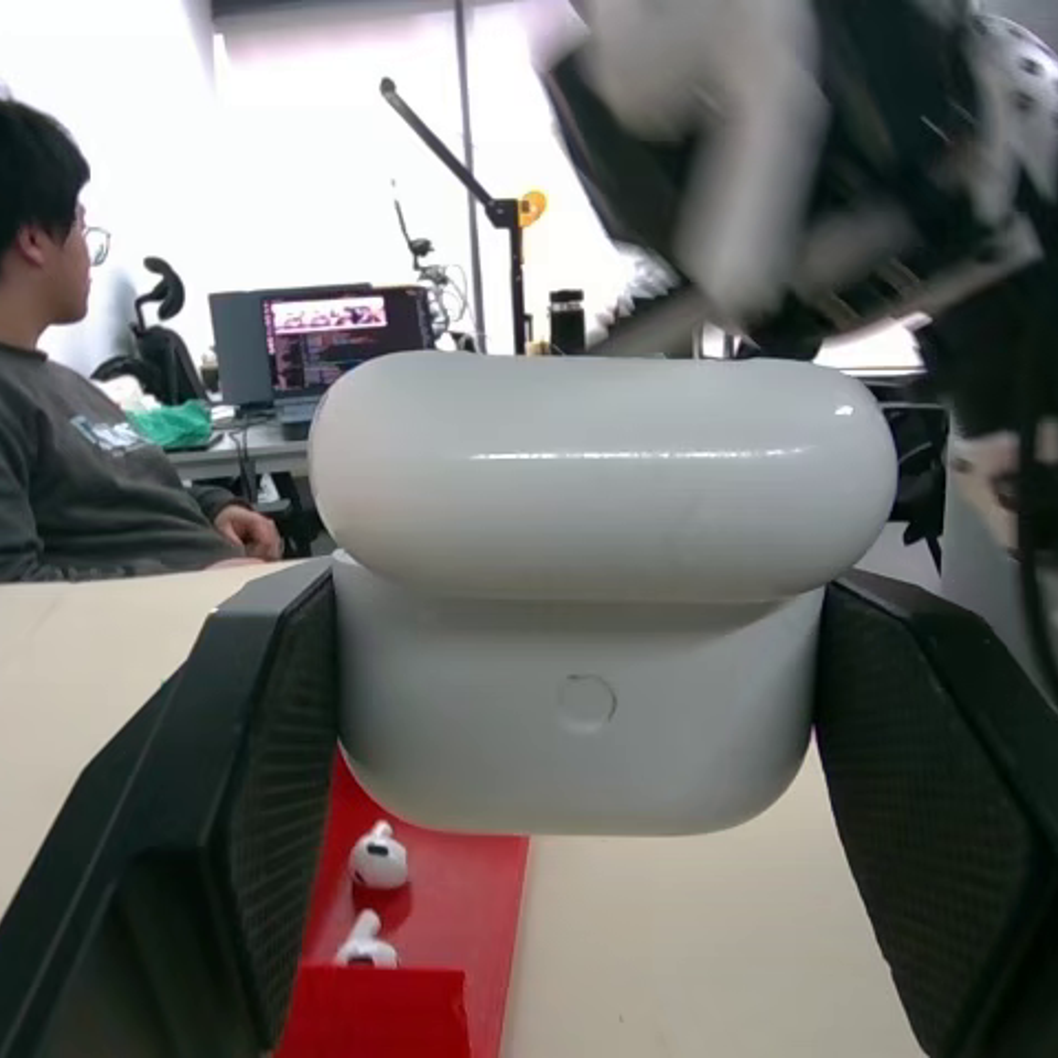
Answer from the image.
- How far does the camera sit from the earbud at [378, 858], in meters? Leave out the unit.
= 0.310
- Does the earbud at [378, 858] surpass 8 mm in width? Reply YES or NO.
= YES
